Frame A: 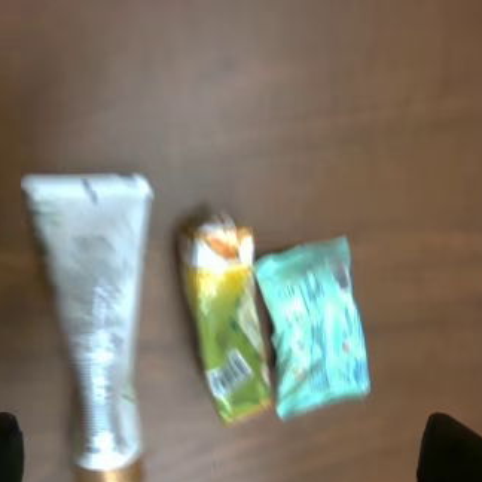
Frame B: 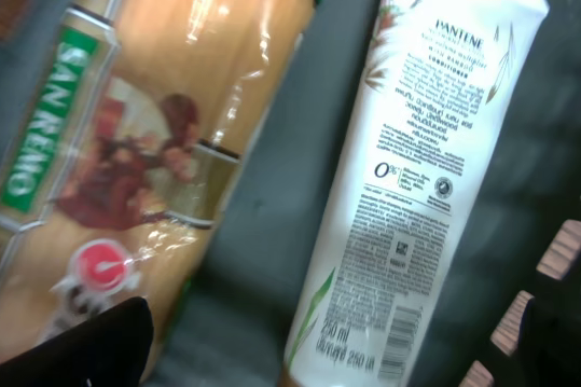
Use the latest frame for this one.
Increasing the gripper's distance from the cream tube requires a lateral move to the left.
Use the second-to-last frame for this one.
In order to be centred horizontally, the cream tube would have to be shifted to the right.
